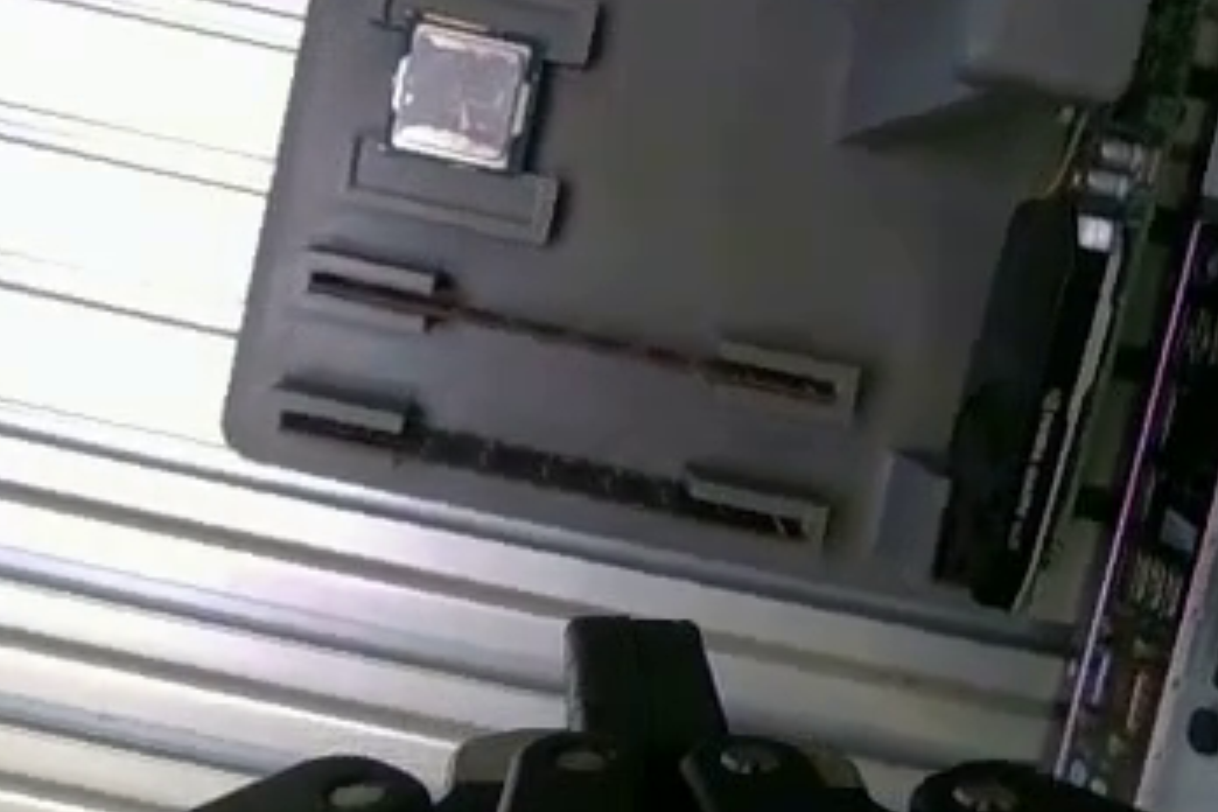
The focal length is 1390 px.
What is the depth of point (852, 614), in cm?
37.8
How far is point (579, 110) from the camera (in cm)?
36.1
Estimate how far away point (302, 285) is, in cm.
34.1
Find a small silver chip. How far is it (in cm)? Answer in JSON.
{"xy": [456, 82], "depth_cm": 34.9}
